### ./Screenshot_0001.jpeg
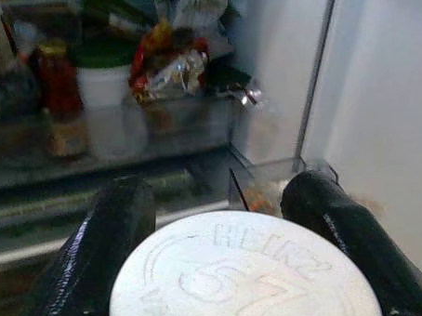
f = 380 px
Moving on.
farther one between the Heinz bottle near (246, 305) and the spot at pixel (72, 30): the spot at pixel (72, 30)
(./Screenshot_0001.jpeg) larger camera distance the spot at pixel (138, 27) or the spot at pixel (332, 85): the spot at pixel (138, 27)
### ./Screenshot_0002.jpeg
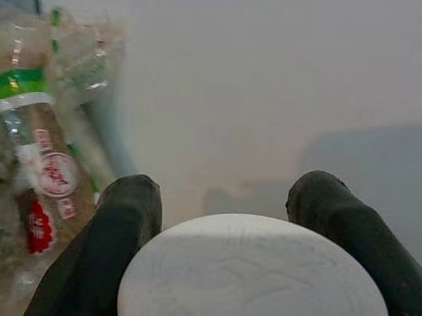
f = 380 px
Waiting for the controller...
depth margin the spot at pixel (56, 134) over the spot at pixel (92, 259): 11 cm
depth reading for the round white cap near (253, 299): 6 cm
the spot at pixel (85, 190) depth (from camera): 18 cm
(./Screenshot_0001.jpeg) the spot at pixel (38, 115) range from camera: 49 cm
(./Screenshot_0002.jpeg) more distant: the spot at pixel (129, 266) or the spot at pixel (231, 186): the spot at pixel (231, 186)
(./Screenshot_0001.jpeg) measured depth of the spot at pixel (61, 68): 48 cm
